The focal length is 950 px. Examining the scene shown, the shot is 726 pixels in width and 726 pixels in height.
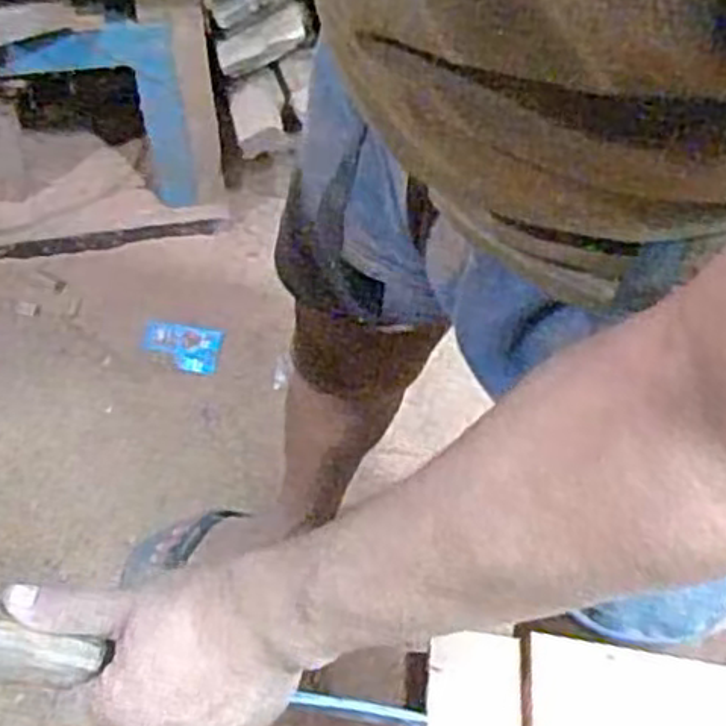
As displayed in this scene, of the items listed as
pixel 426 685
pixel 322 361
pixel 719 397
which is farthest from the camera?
pixel 322 361

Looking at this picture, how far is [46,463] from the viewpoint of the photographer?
128.9 centimetres

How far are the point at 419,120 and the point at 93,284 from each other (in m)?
1.157

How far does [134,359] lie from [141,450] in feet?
0.511

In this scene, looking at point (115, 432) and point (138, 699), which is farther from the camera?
point (115, 432)

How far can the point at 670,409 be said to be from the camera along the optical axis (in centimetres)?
30.1

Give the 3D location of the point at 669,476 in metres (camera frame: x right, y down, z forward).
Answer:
(0.089, 0.033, 0.298)

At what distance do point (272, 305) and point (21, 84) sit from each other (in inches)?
19.34

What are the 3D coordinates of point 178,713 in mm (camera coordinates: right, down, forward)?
(-88, 164, 445)

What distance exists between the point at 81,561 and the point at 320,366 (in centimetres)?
57.5

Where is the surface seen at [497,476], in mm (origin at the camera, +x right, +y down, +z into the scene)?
(46, 40, 346)

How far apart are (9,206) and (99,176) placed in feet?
0.490

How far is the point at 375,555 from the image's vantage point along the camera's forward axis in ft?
1.267

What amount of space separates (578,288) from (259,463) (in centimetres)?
88.1

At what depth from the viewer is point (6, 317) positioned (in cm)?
141.1

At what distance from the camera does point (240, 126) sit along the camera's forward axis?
53.87 inches

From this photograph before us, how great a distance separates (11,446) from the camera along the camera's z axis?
129.6cm

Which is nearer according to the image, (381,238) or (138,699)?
(138,699)

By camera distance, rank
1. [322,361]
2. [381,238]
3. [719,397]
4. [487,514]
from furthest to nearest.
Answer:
[322,361] → [381,238] → [487,514] → [719,397]

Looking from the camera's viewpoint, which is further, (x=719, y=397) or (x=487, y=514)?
(x=487, y=514)

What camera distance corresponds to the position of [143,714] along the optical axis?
44.5 centimetres

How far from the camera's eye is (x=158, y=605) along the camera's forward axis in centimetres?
45.6

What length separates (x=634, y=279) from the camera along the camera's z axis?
441 millimetres
